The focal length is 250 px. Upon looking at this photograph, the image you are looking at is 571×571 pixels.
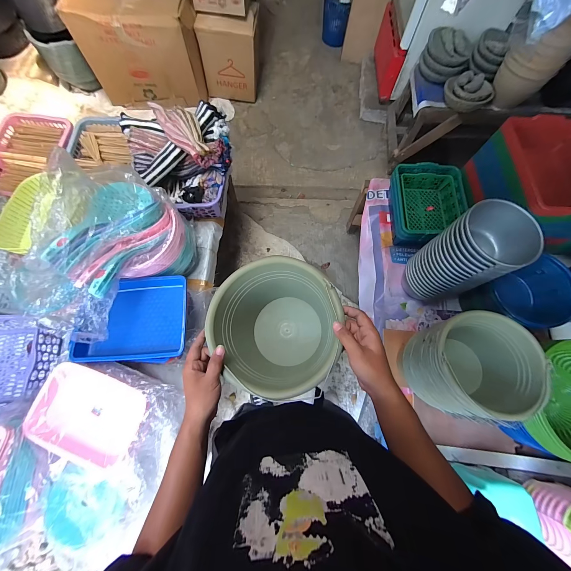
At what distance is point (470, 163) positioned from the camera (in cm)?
101.9

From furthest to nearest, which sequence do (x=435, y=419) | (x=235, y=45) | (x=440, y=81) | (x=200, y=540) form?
(x=235, y=45)
(x=440, y=81)
(x=435, y=419)
(x=200, y=540)

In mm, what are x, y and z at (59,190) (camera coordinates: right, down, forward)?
(-514, -216, 566)

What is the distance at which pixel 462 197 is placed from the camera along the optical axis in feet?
3.33

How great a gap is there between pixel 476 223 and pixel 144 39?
1863 mm

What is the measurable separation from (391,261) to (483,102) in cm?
98.7

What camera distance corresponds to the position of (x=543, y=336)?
0.97 metres

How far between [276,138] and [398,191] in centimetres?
106.4

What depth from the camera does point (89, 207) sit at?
2.381 feet

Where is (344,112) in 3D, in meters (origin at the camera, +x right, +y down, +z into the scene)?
(0.439, -1.282, 1.844)

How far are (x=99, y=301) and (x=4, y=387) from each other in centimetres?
57.0

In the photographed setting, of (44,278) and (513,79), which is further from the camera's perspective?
(513,79)

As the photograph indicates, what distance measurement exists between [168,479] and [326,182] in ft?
5.74

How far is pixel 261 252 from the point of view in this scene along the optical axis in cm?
152.1

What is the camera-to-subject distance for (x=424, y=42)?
4.245 ft

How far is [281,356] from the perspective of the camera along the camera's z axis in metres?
0.58

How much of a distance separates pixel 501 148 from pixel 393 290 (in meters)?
0.61

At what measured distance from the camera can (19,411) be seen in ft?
2.39

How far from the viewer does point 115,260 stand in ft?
2.36

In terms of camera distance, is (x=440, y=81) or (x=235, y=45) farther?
(x=235, y=45)

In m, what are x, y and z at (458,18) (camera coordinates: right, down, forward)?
(0.820, -1.264, 1.177)

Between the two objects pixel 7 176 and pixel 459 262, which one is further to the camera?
pixel 7 176

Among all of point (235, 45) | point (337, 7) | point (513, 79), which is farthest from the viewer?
point (337, 7)
